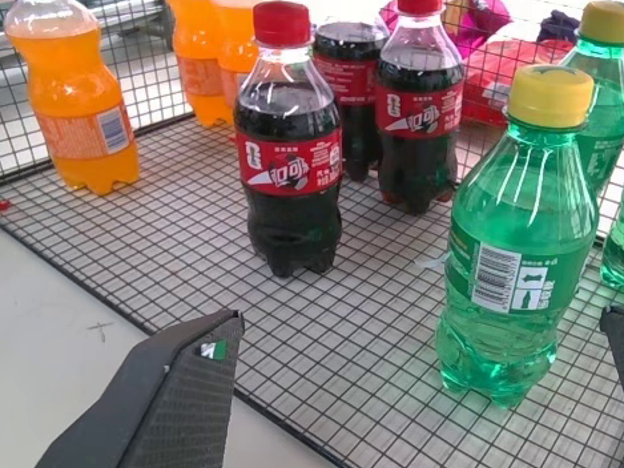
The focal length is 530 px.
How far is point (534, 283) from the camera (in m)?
0.219
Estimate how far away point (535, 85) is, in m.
0.189
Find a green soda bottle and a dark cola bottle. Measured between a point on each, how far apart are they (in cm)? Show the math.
Green soda bottle: at (516, 237), depth ≈ 20.9 cm
Dark cola bottle: at (292, 142), depth ≈ 28.8 cm
Difference in the image plane ≈ 11.9 cm
Depth difference = 28.8 − 20.9 = 7.9 cm
Total distance = √(difference in the image plane² + depth difference²) = √(11.9² + 7.9²) = 14.3 cm
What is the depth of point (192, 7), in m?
0.450
